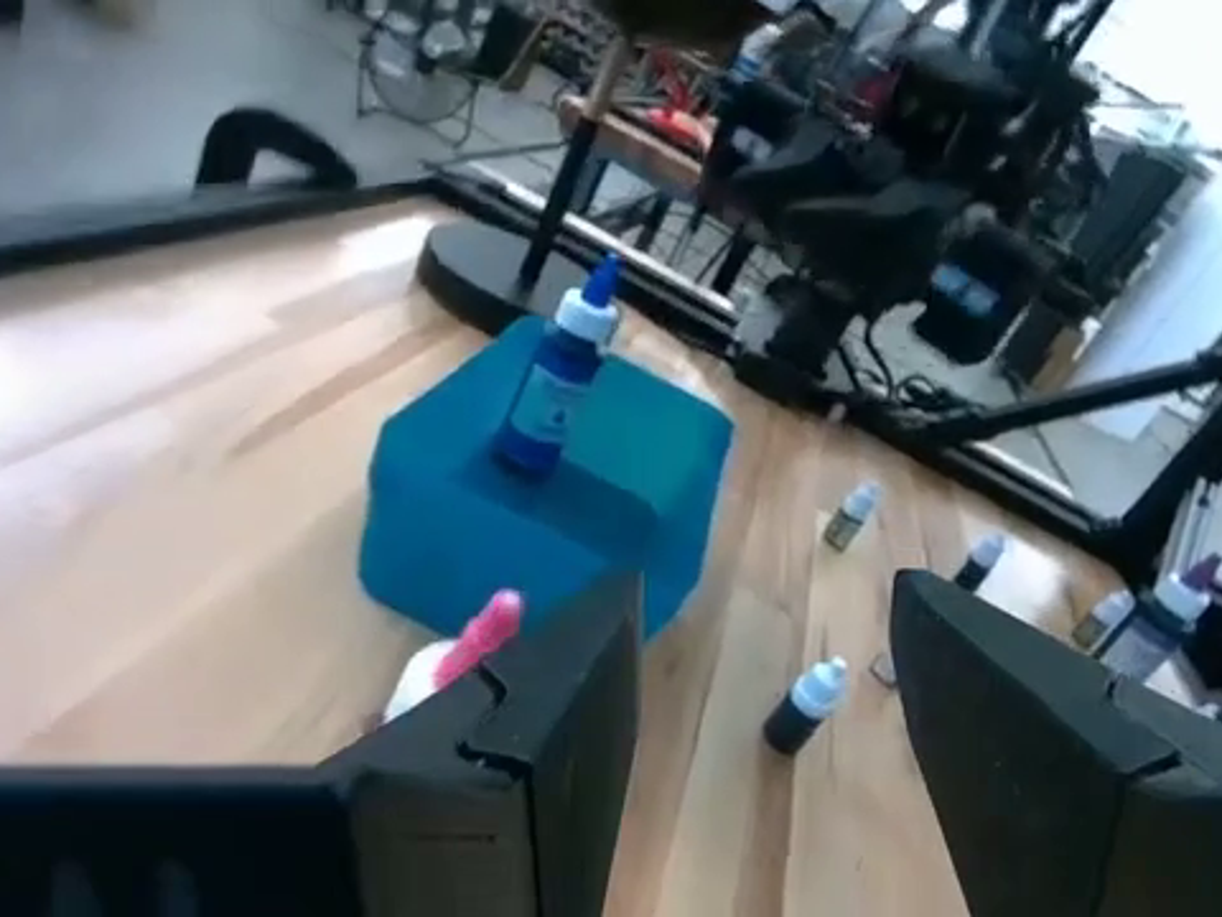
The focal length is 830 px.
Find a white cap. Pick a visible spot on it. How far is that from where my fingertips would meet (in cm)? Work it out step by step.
Where the fingertips would meet: at (785, 610), depth ≈ 11.0 cm
White cap: at (818, 689), depth ≈ 33.6 cm
Ahead = object depth − fingertip depth = 33.6 − 11.0 = 22.6 cm
Right of the fingertips ≈ 3.5 cm
Down from the fingertips ≈ 7.2 cm
Total distance = √(ahead² + right² + down²) = √(22.6² + 3.5² + 7.2²) = 24.0 cm
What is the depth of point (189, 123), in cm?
295.3
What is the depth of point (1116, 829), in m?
0.061
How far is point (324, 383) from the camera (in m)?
0.418
